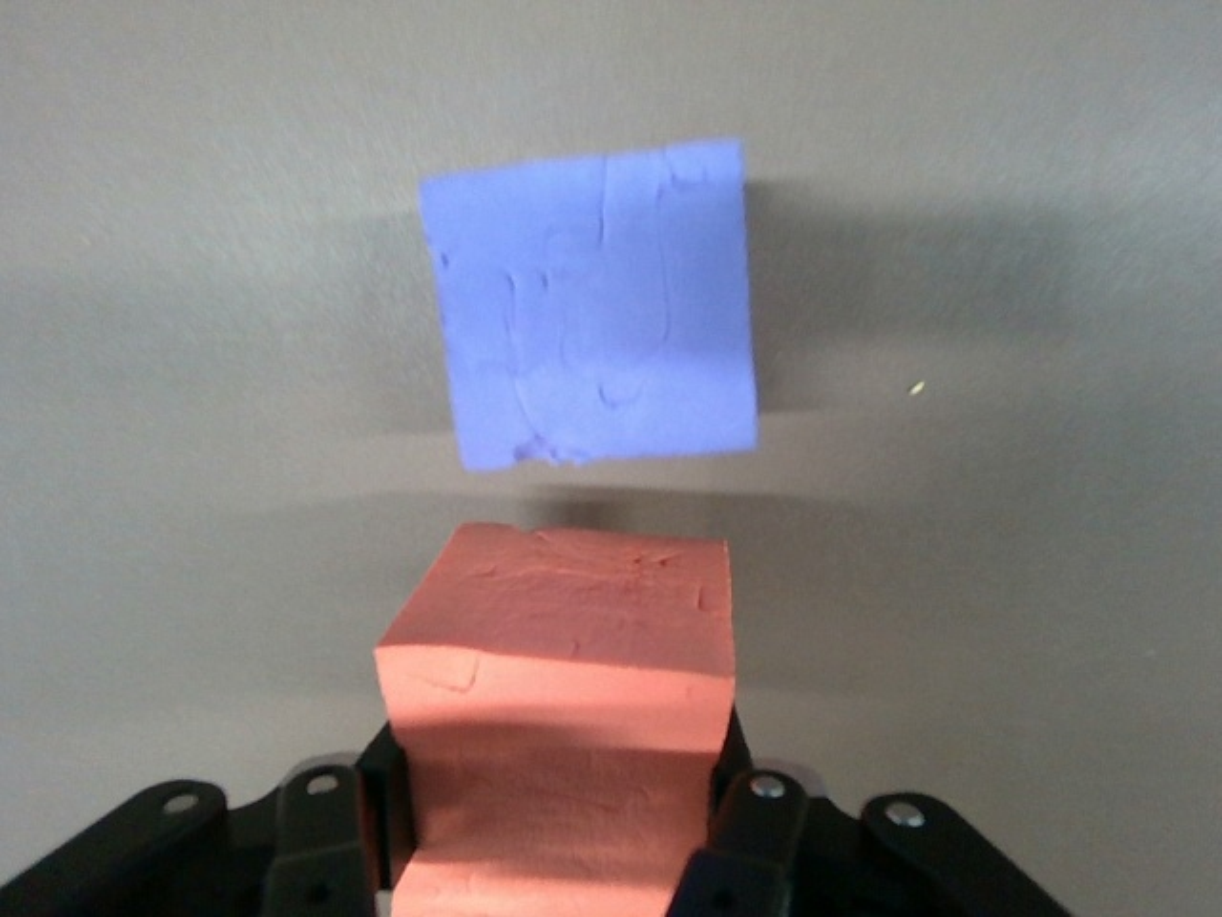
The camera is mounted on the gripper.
Of the orange block at (558, 660) and the purple-blue cube at (592, 272), nearest the camera position is the orange block.
For the purple-blue cube at (592, 272), the width is 5.9 cm.
In the real scene, the purple-blue cube at (592, 272) and the orange block at (558, 660) are separated by 7.2 cm, point to point.
